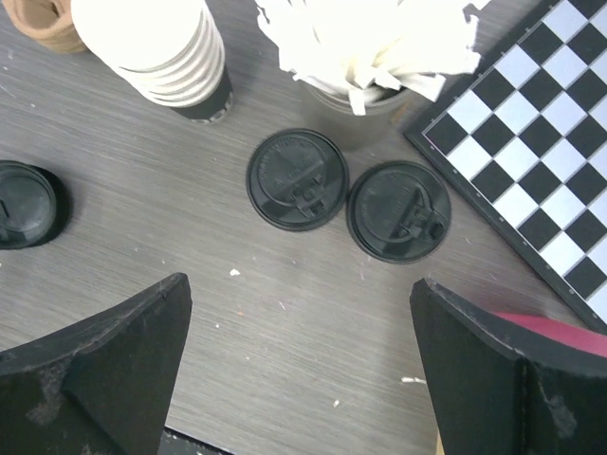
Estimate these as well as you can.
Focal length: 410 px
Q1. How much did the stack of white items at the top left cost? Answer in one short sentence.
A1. The photo doesn't show what the stack cost, so I can't tell.

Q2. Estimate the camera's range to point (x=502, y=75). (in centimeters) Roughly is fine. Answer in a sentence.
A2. I'd say 44 cm.

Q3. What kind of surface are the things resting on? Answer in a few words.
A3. A grey, wood-grain surface

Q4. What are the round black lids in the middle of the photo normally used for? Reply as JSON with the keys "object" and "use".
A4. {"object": "round black lids", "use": "covering drink cups to help prevent spills"}

